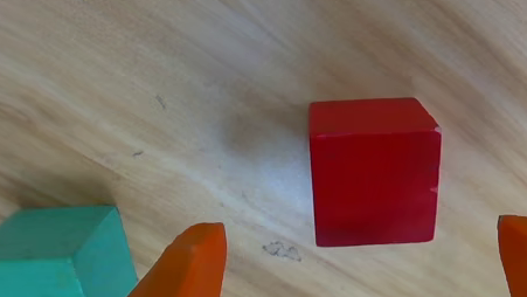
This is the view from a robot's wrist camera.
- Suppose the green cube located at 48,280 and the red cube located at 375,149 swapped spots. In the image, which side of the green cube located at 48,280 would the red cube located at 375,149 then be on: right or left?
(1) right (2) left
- (2) left
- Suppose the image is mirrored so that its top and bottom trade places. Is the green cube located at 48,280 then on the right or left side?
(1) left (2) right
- (1) left
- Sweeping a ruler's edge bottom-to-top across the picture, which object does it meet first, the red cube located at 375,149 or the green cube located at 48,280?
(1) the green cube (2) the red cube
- (1) the green cube
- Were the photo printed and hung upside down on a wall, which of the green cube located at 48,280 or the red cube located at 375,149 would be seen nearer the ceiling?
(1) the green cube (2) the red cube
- (1) the green cube
